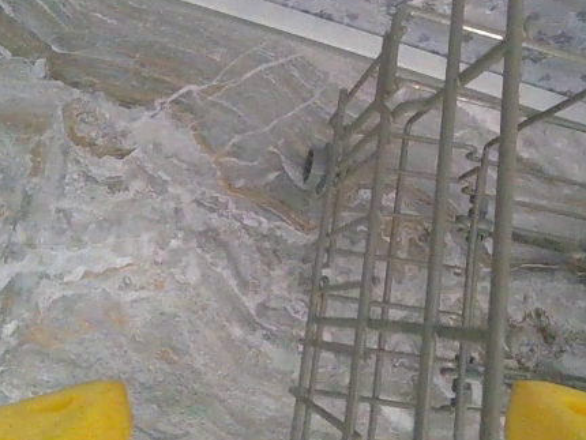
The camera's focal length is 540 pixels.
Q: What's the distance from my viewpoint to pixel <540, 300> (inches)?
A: 16.1
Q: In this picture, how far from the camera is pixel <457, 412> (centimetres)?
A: 36.9
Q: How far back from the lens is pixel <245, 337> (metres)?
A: 0.359
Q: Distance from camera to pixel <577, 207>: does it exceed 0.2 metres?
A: yes
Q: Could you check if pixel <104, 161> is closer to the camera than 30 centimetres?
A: no
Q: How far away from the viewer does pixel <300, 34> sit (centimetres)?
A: 41.3
